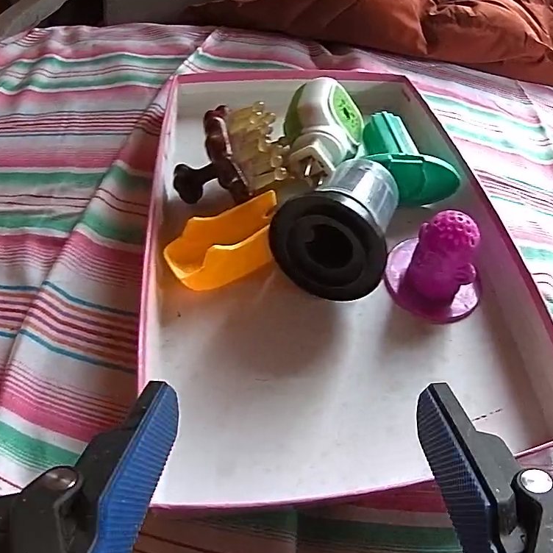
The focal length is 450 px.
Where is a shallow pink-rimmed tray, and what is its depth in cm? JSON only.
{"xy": [297, 390], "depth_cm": 19.8}
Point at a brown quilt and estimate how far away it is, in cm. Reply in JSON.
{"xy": [505, 5], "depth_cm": 42.9}
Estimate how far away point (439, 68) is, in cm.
43.1
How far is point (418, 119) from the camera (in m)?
0.320
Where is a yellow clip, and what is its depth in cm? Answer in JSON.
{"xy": [215, 251], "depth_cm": 20.7}
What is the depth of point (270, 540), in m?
0.156
